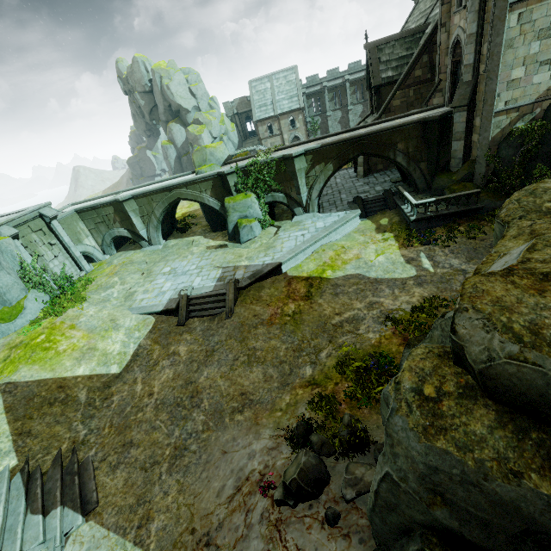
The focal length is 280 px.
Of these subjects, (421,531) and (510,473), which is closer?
(510,473)

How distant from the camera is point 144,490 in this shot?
8984 mm

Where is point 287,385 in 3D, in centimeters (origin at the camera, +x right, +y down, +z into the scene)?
(48, 452, 1134)

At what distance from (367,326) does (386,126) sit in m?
13.8

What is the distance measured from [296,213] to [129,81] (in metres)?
53.5

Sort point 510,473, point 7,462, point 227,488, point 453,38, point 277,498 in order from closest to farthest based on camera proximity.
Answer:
1. point 510,473
2. point 277,498
3. point 227,488
4. point 7,462
5. point 453,38

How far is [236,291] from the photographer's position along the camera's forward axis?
15.7m

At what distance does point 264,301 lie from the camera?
15297 mm

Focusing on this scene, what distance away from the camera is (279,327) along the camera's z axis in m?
13.8

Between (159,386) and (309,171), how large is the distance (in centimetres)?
1682

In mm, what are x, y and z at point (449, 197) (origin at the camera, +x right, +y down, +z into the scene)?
(10491, -4689, 16578)

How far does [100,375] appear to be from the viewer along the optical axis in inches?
521

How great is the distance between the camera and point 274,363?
12406 millimetres

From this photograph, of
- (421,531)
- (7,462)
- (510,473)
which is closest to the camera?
(510,473)

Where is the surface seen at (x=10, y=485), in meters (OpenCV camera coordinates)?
(-9.05, 7.16, 9.41)

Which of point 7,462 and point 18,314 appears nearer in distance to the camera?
point 7,462

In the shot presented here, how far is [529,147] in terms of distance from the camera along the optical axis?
15.1 m

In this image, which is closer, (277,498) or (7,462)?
(277,498)

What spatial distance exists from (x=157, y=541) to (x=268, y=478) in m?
3.39

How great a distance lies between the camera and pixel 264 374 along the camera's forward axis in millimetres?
12086

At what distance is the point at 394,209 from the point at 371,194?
9.79 ft

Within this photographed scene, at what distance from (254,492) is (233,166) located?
19.5 m

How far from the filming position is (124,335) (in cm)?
1509
